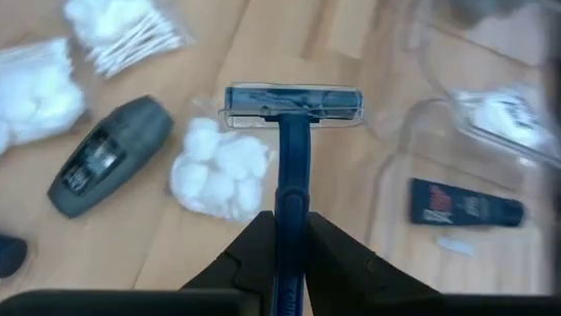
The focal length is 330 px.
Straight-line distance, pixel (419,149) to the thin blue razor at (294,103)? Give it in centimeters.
29.4cm

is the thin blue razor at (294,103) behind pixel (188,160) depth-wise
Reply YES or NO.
NO

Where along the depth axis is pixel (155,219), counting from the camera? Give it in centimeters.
26.8cm

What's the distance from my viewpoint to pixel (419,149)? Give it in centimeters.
35.4cm

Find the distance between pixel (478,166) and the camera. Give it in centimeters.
36.5cm

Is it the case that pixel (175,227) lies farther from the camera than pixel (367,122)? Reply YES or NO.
NO

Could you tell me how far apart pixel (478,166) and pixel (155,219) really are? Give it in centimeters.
33.2cm

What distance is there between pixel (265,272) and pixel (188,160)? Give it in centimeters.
21.6cm

